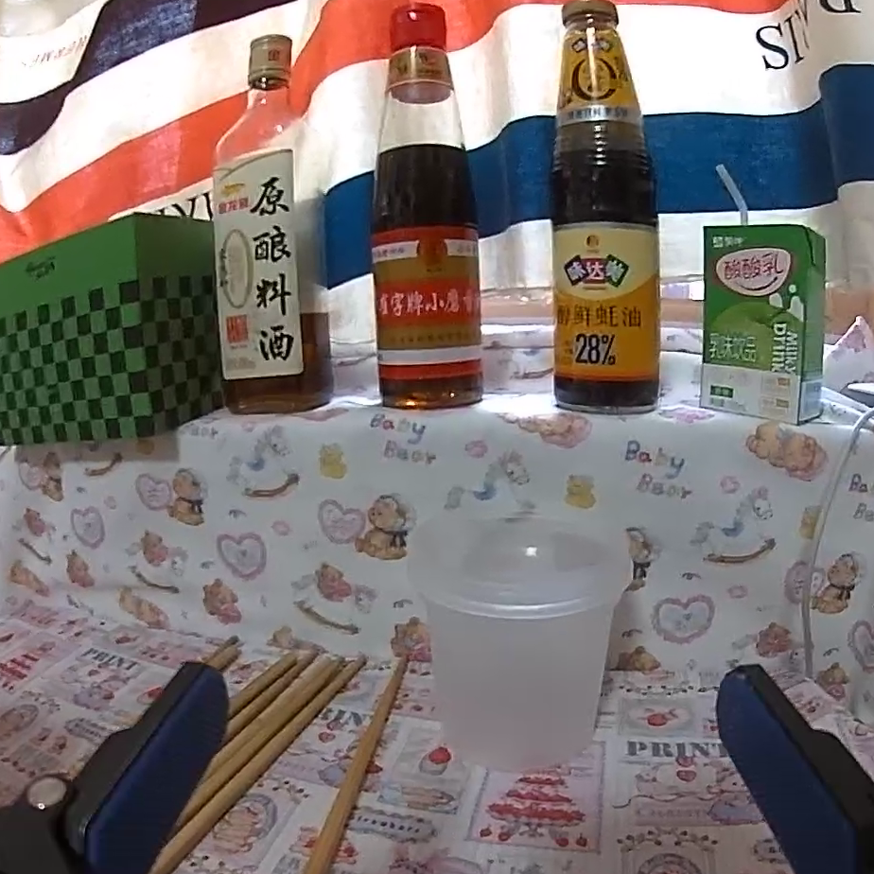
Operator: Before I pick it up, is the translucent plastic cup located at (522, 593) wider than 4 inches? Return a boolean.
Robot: false
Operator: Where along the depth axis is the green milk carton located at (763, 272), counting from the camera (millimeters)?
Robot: 264 millimeters
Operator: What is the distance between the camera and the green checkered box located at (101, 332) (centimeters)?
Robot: 27.9 centimeters
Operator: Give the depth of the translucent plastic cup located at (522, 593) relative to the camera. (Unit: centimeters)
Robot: 21.1 centimeters
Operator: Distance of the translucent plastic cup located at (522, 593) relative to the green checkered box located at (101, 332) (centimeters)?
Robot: 27.9 centimeters
